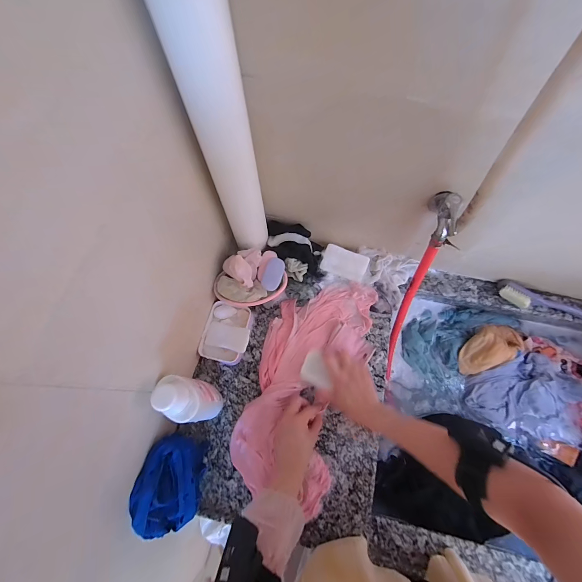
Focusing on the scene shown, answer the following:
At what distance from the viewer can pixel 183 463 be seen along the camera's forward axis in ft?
1.552

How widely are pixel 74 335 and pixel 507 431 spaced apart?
86.7 cm

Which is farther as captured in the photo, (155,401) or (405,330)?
(405,330)

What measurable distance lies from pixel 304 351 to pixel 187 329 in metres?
0.246

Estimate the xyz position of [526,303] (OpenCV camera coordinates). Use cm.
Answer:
(53.1, 2.9, 64.6)

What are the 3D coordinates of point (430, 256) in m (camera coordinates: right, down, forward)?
(0.252, -0.062, 0.517)

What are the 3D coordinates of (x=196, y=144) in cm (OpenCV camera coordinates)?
(-13.0, -20.1, 39.3)

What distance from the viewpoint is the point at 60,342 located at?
0.282m

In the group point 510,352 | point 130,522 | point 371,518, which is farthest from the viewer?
point 510,352

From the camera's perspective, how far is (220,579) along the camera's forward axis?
1.069ft

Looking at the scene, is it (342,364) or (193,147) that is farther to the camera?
(342,364)

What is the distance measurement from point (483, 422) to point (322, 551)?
469 mm

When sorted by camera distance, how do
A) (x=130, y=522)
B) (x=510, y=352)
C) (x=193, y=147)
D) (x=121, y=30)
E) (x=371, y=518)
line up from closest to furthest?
1. (x=121, y=30)
2. (x=193, y=147)
3. (x=130, y=522)
4. (x=371, y=518)
5. (x=510, y=352)

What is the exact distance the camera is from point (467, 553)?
50.0 centimetres

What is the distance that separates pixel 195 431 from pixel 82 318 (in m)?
0.369

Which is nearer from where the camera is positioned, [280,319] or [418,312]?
[280,319]

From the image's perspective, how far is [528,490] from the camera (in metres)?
0.331

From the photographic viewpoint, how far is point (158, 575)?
536mm

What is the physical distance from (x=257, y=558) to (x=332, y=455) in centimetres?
23.3

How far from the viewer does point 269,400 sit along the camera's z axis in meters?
0.569

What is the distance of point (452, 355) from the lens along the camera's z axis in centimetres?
73.4

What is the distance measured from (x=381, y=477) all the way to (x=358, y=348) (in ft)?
0.887

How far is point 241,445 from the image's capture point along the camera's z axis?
0.542 meters
